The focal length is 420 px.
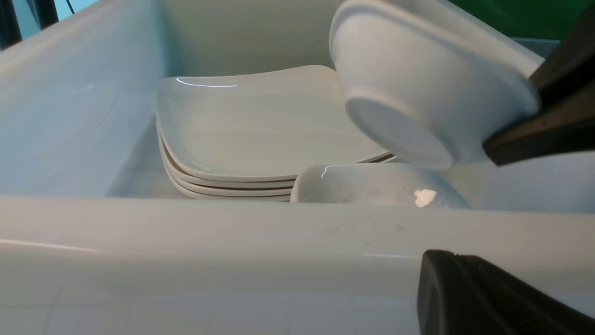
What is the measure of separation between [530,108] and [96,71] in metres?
0.349

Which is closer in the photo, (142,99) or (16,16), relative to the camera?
(142,99)

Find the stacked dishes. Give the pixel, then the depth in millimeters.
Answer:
[263, 127], 454 millimeters

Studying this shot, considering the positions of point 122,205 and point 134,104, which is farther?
point 134,104

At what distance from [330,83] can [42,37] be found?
32.0 cm

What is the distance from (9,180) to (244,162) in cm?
18.2

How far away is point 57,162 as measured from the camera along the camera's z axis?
0.322 meters

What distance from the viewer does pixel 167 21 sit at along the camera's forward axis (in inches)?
21.87

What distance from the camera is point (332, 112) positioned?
0.489 m

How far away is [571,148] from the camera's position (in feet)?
0.587

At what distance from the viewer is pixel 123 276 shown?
0.452 ft

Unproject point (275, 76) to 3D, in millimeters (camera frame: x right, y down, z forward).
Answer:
(-32, -127, 554)

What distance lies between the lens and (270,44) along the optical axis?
581mm

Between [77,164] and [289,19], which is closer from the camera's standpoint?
[77,164]

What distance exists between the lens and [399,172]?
333 mm

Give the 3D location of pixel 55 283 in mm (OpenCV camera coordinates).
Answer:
(-81, 37, 139)

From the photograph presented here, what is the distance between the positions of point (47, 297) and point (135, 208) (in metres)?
0.040

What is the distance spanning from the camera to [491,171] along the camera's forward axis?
0.367 meters
